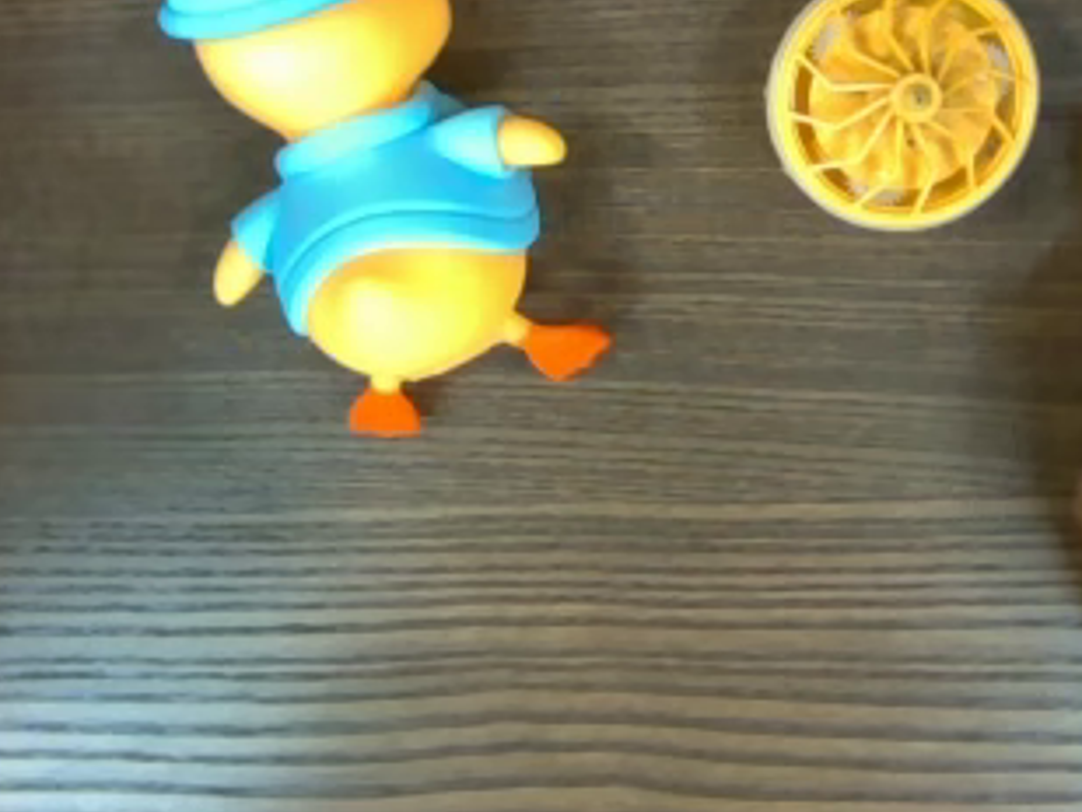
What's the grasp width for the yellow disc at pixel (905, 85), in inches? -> 2.0 inches
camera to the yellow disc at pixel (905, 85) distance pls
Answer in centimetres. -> 21.9 centimetres
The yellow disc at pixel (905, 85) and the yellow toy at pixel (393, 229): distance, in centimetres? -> 10.2 centimetres
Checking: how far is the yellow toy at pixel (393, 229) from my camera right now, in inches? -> 8.4 inches
